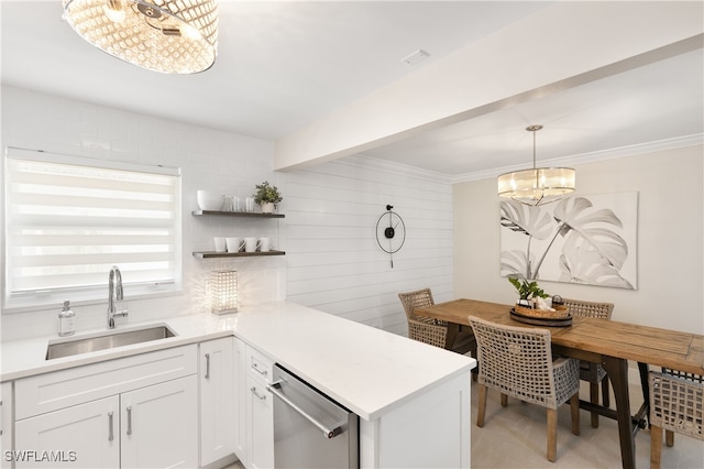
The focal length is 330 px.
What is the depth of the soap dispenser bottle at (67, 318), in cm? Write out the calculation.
Endpoints: (66, 300), (66, 336)
Real size ≈ 21.8 cm
Size in pixels = 336 - 300 = 36 px
Distance = focal length * real size / size in pixels = 330 * 21.8 / 36 = 199.8 cm
